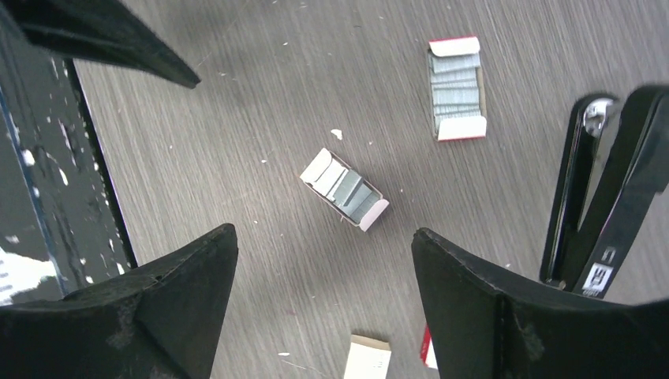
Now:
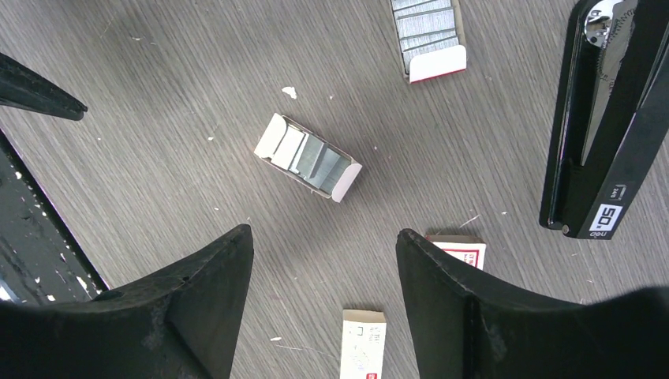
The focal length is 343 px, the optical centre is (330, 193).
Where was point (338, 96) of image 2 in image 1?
[376, 143]
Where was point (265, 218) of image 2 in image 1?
[296, 236]
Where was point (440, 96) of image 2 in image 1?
[461, 156]
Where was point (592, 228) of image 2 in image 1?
[586, 286]
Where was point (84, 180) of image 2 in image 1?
[149, 179]
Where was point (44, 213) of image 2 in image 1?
[107, 202]
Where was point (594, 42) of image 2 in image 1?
[591, 132]
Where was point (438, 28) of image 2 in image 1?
[465, 102]
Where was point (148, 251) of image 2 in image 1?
hidden
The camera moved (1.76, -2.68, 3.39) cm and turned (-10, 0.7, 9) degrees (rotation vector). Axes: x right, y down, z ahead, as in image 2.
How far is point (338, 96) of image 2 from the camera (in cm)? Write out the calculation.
Match in image 1: (376, 143)
Lens distortion: small
Corrected for the turn = (376, 143) rotated by (10, -0.7, -9) degrees = (360, 73)
Shift in y = 73 - 96 = -23 px
Pixels from centre = 73 - 193 = -120 px
Depth = (focal length × move down - pixels from centre × move ahead) / shift = (343 × (-2.68) - (-120) × 3.39) / (-23) = (-919.24 - (-406.8)) / (-23) = -512.44 / (-23) = 22.3 cm
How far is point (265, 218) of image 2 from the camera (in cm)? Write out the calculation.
Match in image 1: (296, 236)
Lens distortion: small
Corrected for the turn = (296, 236) rotated by (10, -0.7, -9) degrees = (294, 181)
Shift in y = 181 - 218 = -37 px
Pixels from centre = 181 - 193 = -12 px
Depth = (focal length × move down - pixels from centre × move ahead) / shift = (343 × (-2.68) - (-12) × 3.39) / (-37) = (-919.24 - (-40.68)) / (-37) = -878.56 / (-37) = 23.7 cm
